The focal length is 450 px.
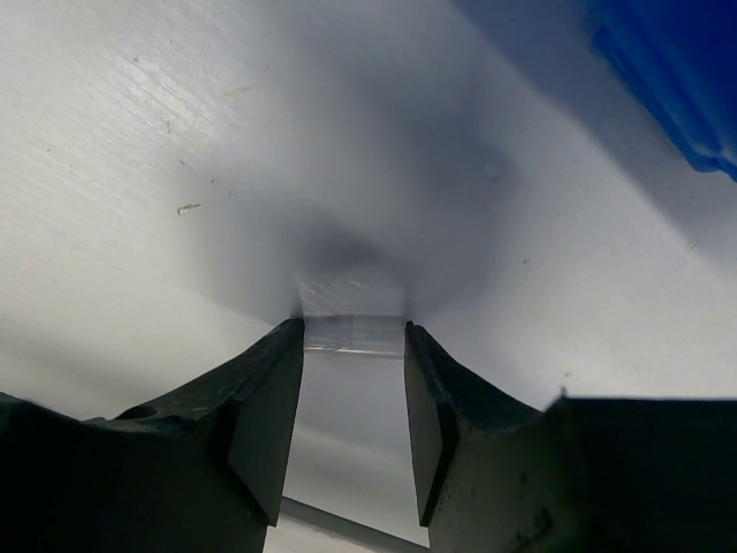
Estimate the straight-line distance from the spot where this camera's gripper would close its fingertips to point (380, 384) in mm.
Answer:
32

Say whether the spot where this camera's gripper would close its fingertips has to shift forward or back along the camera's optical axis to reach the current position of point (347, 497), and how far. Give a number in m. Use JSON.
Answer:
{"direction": "forward", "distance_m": 0.069}

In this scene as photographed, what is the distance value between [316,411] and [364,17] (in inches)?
5.37

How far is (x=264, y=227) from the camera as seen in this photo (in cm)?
12.8

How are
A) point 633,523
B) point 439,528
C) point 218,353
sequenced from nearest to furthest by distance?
point 633,523, point 439,528, point 218,353

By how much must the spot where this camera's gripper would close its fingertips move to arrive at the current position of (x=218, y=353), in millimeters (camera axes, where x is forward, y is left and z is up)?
(7, 46, -8)

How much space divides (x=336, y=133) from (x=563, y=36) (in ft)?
0.188

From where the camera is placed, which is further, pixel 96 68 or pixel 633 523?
pixel 96 68

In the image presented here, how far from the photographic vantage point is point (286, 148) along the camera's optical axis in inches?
4.53

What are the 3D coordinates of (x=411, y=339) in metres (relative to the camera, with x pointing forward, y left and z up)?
(0.126, -0.012, -0.016)

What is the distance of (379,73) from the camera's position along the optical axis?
0.347 feet

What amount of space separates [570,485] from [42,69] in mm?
129

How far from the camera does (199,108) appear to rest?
108mm

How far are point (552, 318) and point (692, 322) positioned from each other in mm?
53

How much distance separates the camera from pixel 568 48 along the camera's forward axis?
0.343 feet

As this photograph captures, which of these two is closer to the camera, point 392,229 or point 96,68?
point 96,68

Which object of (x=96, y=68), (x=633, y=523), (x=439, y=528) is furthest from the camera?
(x=96, y=68)

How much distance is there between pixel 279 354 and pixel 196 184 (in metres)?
0.050

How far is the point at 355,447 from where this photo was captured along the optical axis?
0.635 ft

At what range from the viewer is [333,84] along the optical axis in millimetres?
107

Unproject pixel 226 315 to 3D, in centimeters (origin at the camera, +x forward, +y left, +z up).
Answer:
(14.6, 4.6, -1.1)

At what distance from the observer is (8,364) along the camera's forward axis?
15.5 centimetres

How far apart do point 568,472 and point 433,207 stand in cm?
10.1

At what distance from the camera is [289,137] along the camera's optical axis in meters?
0.114

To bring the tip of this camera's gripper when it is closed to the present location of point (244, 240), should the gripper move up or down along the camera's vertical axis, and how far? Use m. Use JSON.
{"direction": "up", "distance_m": 0.028}

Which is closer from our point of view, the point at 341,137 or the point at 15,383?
the point at 341,137

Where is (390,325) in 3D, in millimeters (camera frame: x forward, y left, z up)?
(152, -8, -15)
